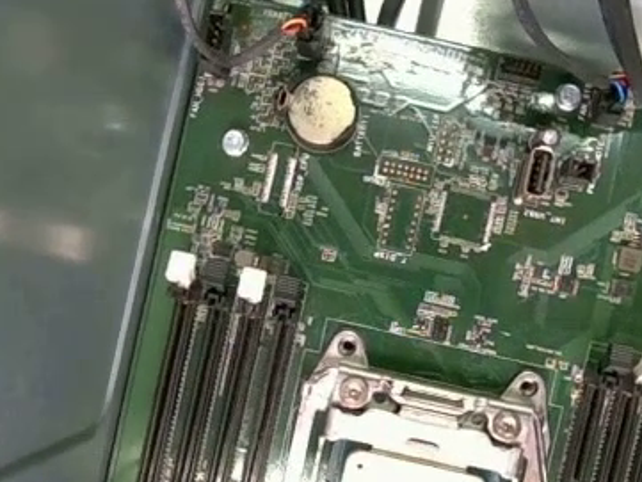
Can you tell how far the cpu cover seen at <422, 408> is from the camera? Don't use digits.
Eight inches.

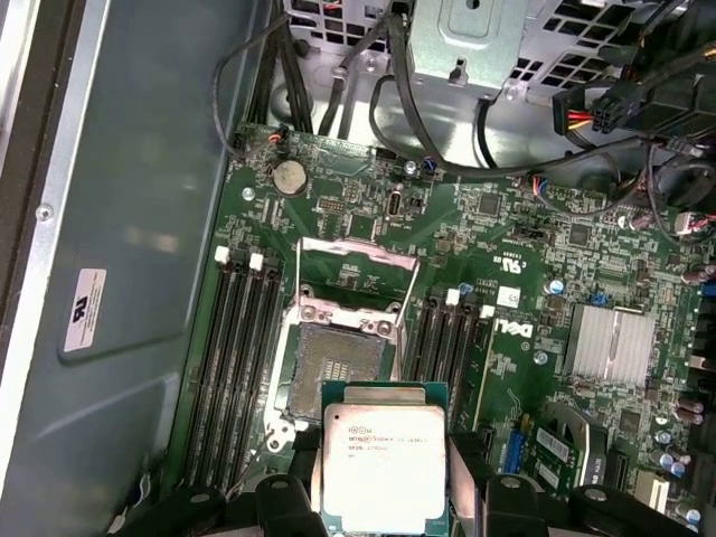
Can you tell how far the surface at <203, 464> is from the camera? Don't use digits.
Ten inches.

